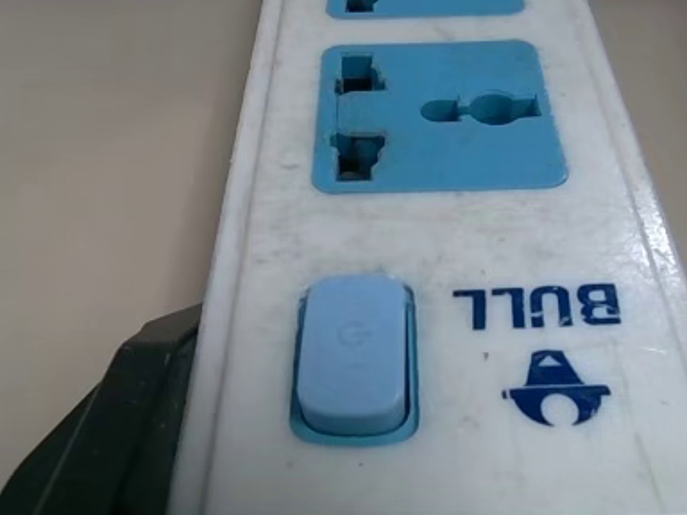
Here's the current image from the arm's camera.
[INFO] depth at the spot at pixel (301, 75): 105 mm
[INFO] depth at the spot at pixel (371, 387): 66 mm
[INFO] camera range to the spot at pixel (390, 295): 73 mm
